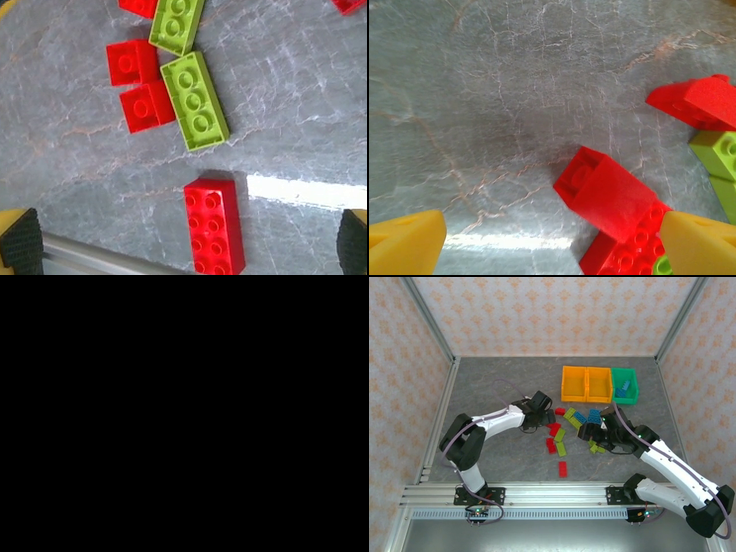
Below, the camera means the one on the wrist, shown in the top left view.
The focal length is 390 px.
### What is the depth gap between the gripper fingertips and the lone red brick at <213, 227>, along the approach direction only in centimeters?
Looks like 12.5 centimeters.

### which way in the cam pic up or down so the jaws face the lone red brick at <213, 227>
Move down in the image.

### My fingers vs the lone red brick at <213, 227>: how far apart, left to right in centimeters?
1.7 centimeters right, roughly.

